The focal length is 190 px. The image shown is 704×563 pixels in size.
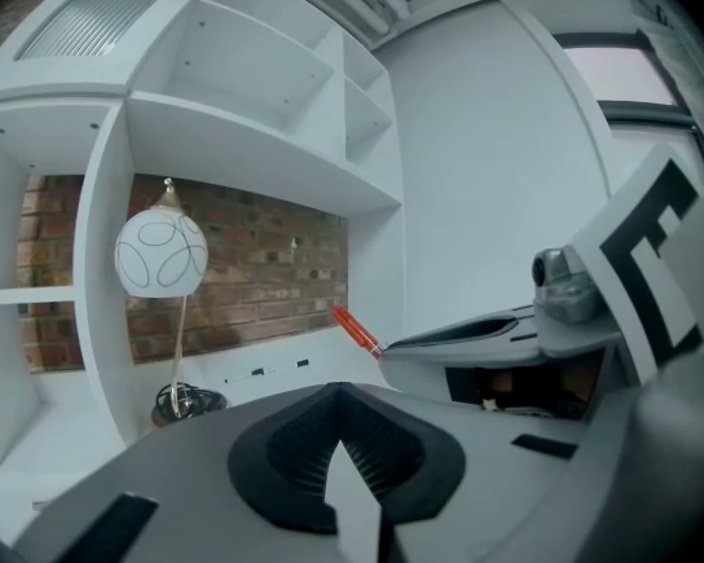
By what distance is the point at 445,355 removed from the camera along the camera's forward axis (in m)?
0.090

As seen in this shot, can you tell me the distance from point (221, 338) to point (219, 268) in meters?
0.198

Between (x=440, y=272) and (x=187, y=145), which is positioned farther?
(x=440, y=272)

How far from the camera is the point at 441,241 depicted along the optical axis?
55.6 cm

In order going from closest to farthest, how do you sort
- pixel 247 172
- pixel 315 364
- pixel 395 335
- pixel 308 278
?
pixel 247 172 < pixel 315 364 < pixel 395 335 < pixel 308 278

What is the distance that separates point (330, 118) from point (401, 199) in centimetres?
32.2

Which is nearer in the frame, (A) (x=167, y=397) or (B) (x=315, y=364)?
(A) (x=167, y=397)

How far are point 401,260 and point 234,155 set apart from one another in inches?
20.87

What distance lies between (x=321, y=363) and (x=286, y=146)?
0.569 meters

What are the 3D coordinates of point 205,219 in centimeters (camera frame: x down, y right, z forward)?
(-17.1, -39.1, 43.3)

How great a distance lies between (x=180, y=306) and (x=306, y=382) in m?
0.379

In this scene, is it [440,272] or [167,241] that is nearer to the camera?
[167,241]

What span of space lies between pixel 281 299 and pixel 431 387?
593 millimetres

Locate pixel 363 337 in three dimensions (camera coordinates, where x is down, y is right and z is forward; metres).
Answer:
(0.044, 0.009, 0.151)

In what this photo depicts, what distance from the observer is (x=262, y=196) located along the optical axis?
0.556m

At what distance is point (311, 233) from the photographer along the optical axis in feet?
2.321

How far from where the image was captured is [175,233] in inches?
7.05

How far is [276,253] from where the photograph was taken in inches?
23.77

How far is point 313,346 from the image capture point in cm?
61.6

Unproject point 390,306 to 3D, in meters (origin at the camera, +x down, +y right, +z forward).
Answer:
(0.083, 0.130, 0.657)

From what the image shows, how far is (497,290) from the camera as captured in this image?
469 millimetres

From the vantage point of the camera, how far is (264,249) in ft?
1.875

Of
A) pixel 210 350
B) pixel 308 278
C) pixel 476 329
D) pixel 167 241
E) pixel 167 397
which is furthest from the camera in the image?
pixel 308 278
